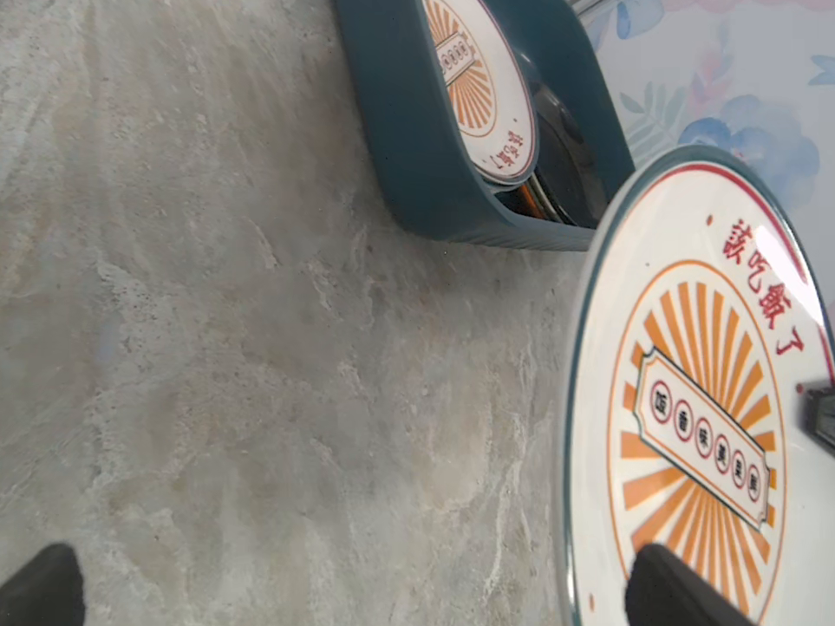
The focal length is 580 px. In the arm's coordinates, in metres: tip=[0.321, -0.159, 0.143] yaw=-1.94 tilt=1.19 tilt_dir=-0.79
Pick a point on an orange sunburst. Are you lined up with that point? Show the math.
Orange sunburst: at (706, 427)
Spot straight below the gripper: (51, 587)
Offset right in the picture ≈ 0.127 m
Offset up in the picture ≈ 0.038 m
Picture right, in the arm's axes = (cos(yaw), sin(yaw)) = (cos(-1.94), sin(-1.94)) = (-0.361, -0.933)
Picture up, in the arm's axes = (-sin(yaw), cos(yaw)) = (0.933, -0.361)
Move = offset right × picture right + offset up × picture up = 0.127 × (-0.361, -0.933) + 0.038 × (0.933, -0.361) = (-0.010, -0.132) m
Goal = tip + move = (0.321, -0.159) + (-0.010, -0.132) = (0.311, -0.291) m
Distance to move = √((-0.010)² + (-0.132)²) = 0.132 m
Lined up (within 0.02 m)? 0.132 ≥ 0.02, so no
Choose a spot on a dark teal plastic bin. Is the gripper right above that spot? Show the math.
Dark teal plastic bin: at (389, 85)
Spot straight below the gripper: (51, 587)
Offset right in the picture ≈ 0.115 m
Offset up in the picture ≈ 0.244 m
Picture right, in the arm's axes = (cos(yaw), sin(yaw)) = (cos(-1.94), sin(-1.94)) = (-0.361, -0.933)
Picture up, in the arm's axes = (-sin(yaw), cos(yaw)) = (0.933, -0.361)
Move = offset right × picture right + offset up × picture up = 0.115 × (-0.361, -0.933) + 0.244 × (0.933, -0.361) = (0.186, -0.195) m
Goal = tip + move = (0.321, -0.159) + (0.186, -0.195) = (0.507, -0.354) m
Distance to move = √(0.186² + (-0.195)²) = 0.269 m
Lined up (within 0.02 m)? 0.269 ≥ 0.02, so no
